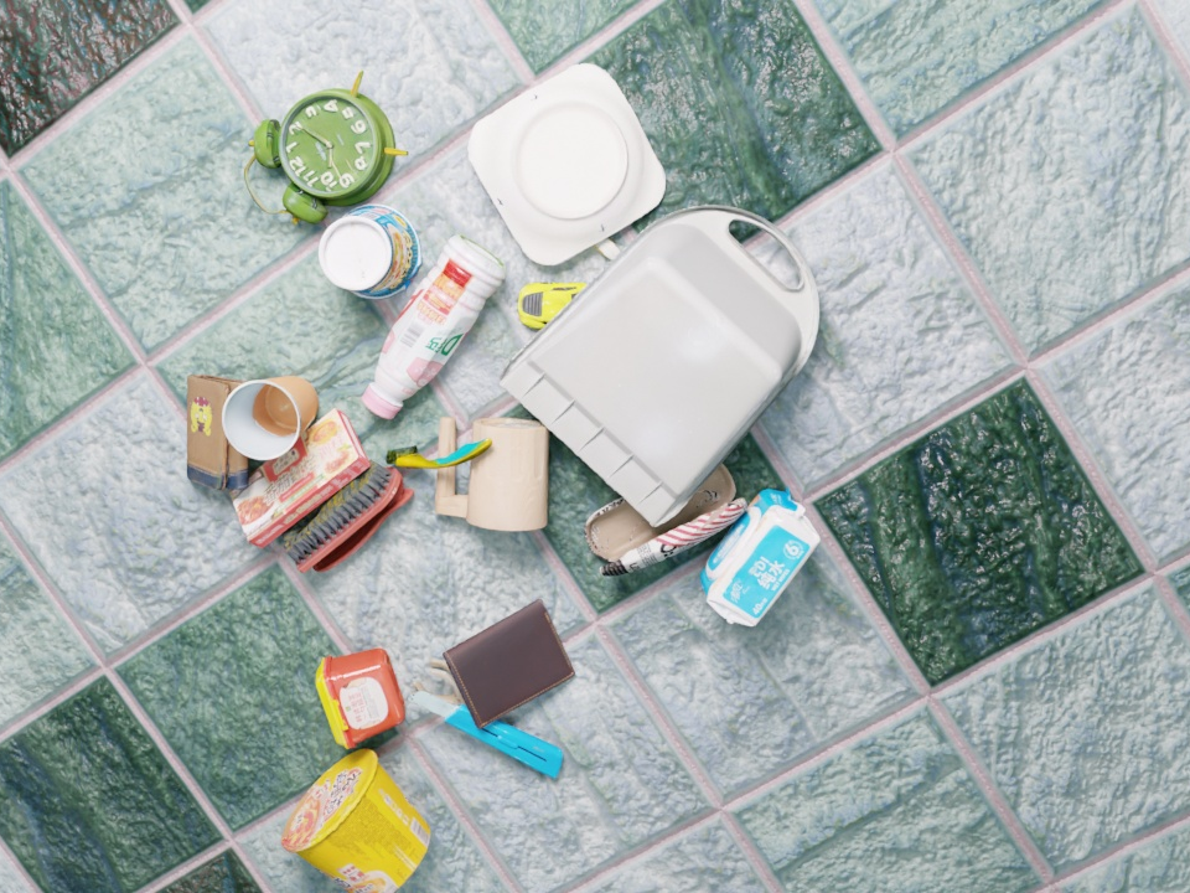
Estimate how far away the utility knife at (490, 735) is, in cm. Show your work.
Opposite edges: (415, 691), (561, 767)
Physical size across the line of sight ≈ 17.8 cm
Size in pixels = sqrt((561 - 415)^2 + (767 - 691)^2) = 165 px
Focal length ≈ 1140 px
Depth = focal length * physical size / size in pixels = 1140 * 17.8 / 165 = 123.0 cm
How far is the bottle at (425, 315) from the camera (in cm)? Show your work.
Opposite edges: (483, 249), (373, 414)
Physical size across the line of sight ≈ 20.1 cm
Size in pixels = sqrt((483 - 373)^2 + (414 - 249)^2) = 198 px
Depth = focal length * physical size / size in pixels = 1140 * 20.1 / 198 = 115.7 cm
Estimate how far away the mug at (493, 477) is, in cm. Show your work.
Opposite edges: (435, 474), (549, 474)
Physical size across the line of sight ≈ 11.6 cm
Size in pixels = 549 - 435 = 114 px
Depth = focal length * physical size / size in pixels = 1140 * 11.6 / 114 = 116.0 cm
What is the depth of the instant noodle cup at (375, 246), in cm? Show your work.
Opposite edges: (317, 251), (419, 251)
Physical size across the line of sight ≈ 10.0 cm
Size in pixels = 419 - 317 = 102 px
Depth = focal length * physical size / size in pixels = 1140 * 10.0 / 102 = 111.8 cm
